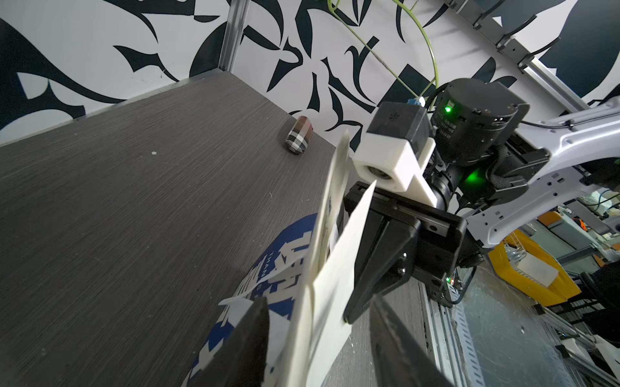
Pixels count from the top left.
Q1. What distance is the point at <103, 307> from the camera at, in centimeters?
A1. 23.0 cm

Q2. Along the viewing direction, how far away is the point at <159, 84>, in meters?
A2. 0.485 m

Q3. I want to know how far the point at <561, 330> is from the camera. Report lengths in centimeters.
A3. 71.7 cm

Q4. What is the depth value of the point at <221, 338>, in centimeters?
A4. 21.8 cm

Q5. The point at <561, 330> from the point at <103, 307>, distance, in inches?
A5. 47.2 in

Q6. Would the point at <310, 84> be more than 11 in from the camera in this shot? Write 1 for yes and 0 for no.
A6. 1

